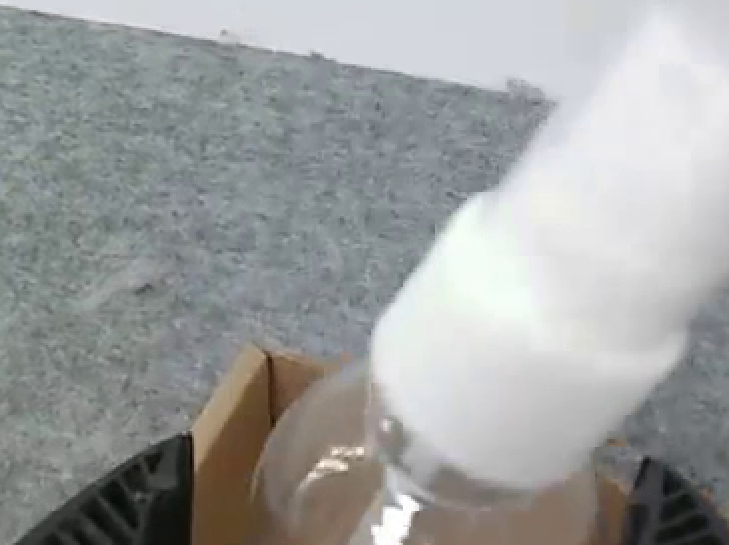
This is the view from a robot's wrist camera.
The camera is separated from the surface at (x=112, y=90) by 0.370 m.
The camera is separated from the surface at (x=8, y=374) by 0.270 m.
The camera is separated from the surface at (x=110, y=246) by 0.312 m.
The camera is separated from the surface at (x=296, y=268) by 0.318 m.
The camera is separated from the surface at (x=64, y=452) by 0.255 m.
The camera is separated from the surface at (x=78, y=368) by 0.275 m.
